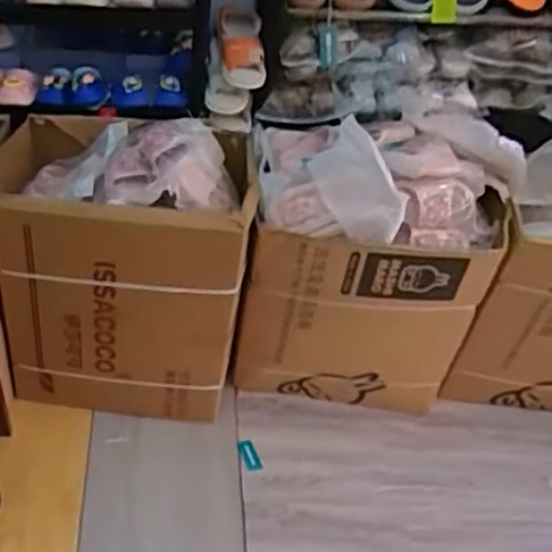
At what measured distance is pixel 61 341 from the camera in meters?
1.791

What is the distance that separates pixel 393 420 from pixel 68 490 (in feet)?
3.194

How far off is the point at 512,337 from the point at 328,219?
0.697m

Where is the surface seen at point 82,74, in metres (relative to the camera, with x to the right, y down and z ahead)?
(-0.531, -0.546, 1.843)

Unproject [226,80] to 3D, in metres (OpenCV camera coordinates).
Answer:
(-0.140, -0.500, 1.823)

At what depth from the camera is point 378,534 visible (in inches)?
74.09

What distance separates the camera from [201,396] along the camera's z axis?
1928 mm

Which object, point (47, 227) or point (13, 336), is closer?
point (47, 227)

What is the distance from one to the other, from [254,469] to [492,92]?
3.911ft

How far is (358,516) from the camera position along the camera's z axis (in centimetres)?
190.5

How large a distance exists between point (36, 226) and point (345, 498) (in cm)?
111.3

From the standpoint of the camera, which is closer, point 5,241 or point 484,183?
point 5,241

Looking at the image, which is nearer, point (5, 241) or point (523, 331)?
point (5, 241)

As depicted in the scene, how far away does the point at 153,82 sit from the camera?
1.987 metres

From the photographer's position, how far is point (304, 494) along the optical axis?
6.245 ft

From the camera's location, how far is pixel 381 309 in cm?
186.3

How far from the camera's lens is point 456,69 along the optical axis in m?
1.956

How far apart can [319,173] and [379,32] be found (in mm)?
420

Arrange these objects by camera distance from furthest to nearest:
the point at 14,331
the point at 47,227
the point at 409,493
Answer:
the point at 409,493, the point at 14,331, the point at 47,227

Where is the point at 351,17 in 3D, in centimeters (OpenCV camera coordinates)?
(16.8, -63.5, 183.6)

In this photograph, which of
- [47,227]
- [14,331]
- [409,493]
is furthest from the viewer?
[409,493]

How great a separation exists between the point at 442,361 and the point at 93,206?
1.061 metres

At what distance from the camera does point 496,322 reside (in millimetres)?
2010
